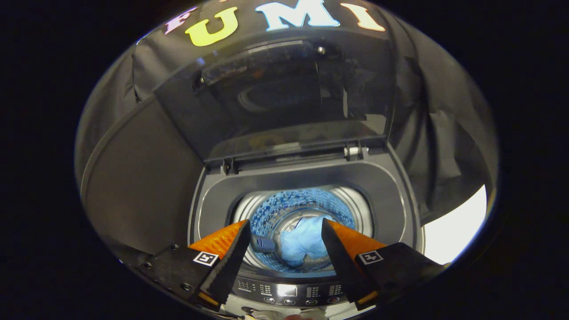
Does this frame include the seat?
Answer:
No
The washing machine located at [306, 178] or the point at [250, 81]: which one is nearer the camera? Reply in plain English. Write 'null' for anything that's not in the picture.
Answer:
Of the two, the washing machine located at [306, 178] and the point at [250, 81], the one nearest the camera is the point at [250, 81].
